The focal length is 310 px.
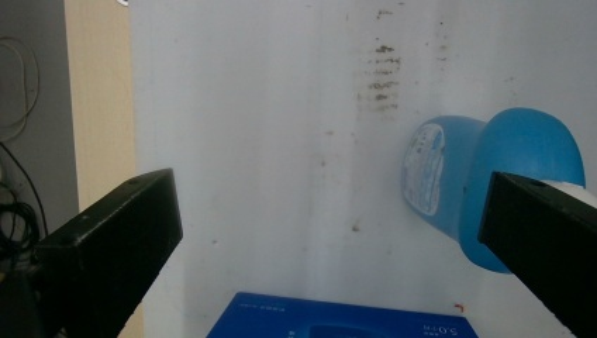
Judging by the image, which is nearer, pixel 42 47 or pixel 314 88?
pixel 314 88

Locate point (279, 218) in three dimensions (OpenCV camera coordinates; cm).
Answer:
(-2.1, 5.3, 32.8)

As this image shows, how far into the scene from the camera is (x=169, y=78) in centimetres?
32.5

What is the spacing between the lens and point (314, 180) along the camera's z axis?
0.318 meters

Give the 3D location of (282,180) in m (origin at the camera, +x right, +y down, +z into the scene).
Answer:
(-0.017, 0.012, 0.322)

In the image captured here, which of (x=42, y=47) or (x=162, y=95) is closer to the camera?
(x=162, y=95)

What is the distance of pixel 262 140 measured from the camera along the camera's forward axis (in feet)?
1.048

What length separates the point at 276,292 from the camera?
339mm

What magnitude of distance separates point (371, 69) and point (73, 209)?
4.223ft

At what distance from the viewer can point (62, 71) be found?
1.087 metres

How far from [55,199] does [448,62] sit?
4.581 ft

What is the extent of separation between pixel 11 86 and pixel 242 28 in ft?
4.261

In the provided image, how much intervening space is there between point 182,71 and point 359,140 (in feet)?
0.654

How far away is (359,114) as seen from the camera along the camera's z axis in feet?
0.997

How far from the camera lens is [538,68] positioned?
10.95 inches

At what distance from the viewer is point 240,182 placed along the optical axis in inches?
12.93

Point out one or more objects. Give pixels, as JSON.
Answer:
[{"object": "bottle", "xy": [485, 185]}]

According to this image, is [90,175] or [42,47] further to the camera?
[42,47]
